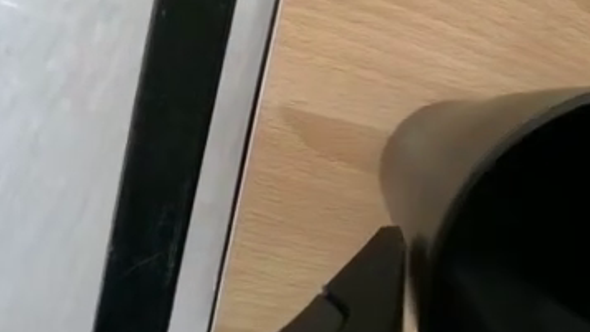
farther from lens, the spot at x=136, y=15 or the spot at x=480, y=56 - the spot at x=136, y=15
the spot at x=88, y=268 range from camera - 11.9in
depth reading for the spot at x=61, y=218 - 11.8in
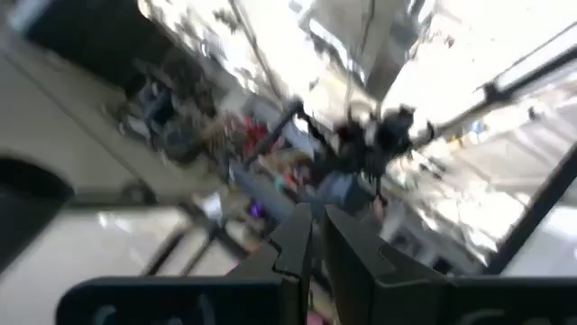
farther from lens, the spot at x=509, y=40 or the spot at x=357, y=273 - the spot at x=509, y=40
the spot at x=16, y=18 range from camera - 119.4in
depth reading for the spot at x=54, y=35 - 128.2in
